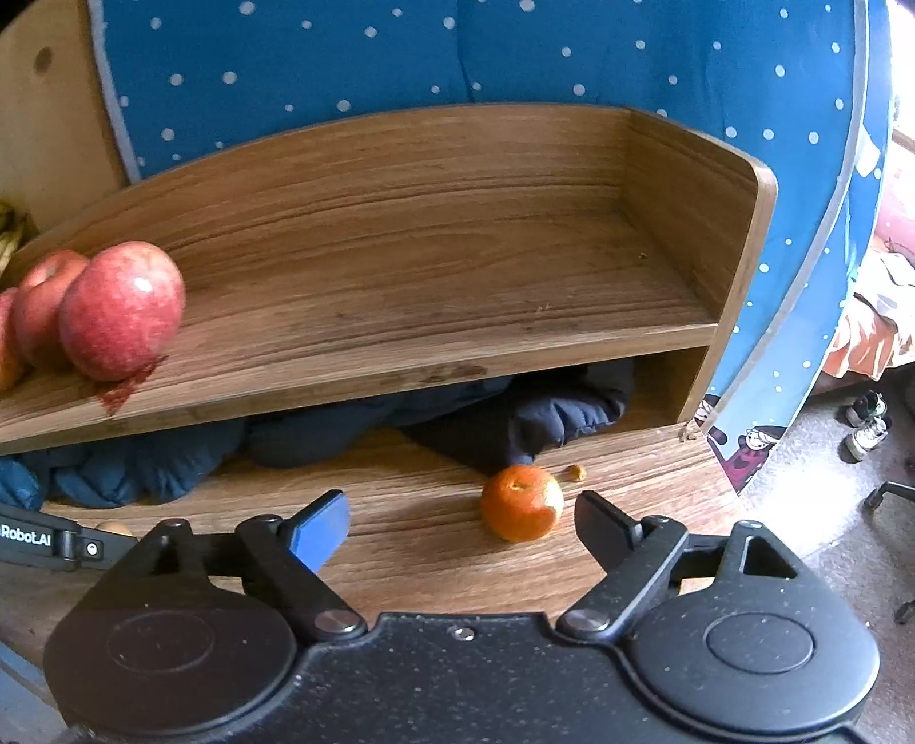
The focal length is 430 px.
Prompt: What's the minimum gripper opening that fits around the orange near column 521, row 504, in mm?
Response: ~35 millimetres

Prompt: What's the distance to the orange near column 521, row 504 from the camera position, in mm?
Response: ~161 millimetres

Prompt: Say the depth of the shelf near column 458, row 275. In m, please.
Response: ~0.188 metres

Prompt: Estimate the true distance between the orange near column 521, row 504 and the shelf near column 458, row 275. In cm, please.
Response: ~10.3 centimetres

